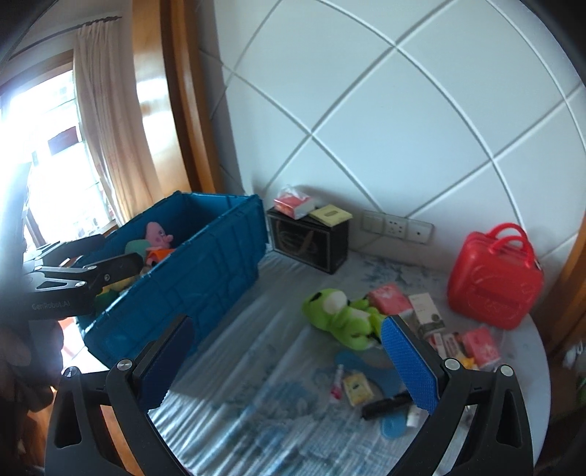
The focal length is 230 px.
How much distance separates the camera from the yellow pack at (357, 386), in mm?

Close to 422 millimetres.

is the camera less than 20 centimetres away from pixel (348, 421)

nope

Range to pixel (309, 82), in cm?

I'd estimate 57.9 centimetres.

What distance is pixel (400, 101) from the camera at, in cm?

About 48.3 centimetres.

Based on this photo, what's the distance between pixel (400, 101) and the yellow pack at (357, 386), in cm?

75.5 centimetres

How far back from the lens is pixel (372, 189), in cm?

It's about 69.7 centimetres away.

